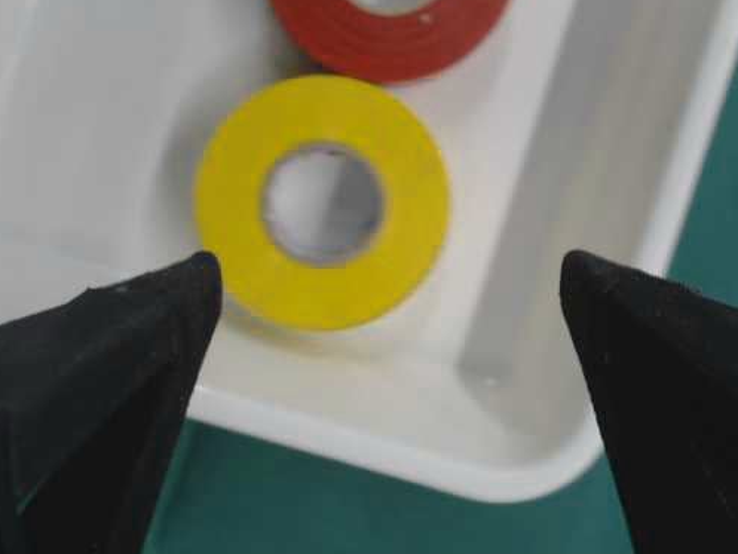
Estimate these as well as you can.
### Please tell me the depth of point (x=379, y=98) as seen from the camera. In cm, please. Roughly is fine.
27

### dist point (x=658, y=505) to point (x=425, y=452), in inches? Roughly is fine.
5

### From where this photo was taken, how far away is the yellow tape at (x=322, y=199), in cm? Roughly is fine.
29

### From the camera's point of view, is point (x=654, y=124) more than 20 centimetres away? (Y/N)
Y.

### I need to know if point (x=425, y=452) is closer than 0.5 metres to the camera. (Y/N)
Y.

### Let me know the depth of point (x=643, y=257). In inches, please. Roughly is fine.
10

